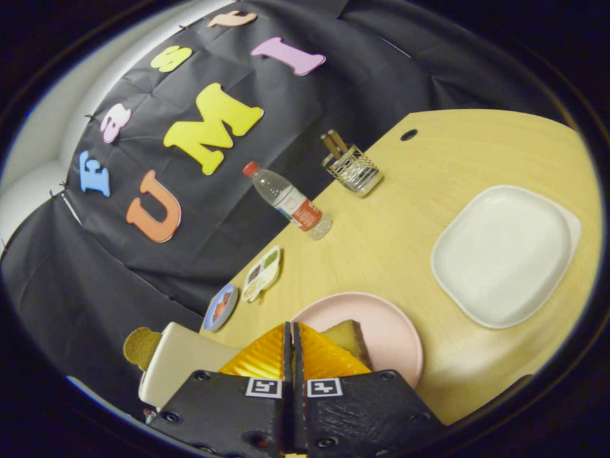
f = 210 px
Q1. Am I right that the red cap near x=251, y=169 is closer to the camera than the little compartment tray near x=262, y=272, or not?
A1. yes

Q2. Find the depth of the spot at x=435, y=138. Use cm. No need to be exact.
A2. 36 centimeters or so.

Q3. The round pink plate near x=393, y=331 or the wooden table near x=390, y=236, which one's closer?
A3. The round pink plate is in front.

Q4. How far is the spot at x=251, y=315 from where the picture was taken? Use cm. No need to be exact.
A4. Somewhere near 43 centimeters.

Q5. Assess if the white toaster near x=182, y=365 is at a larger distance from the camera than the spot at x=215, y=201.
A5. no

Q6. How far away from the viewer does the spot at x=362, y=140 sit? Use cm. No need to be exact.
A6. Roughly 71 centimeters from the viewpoint.

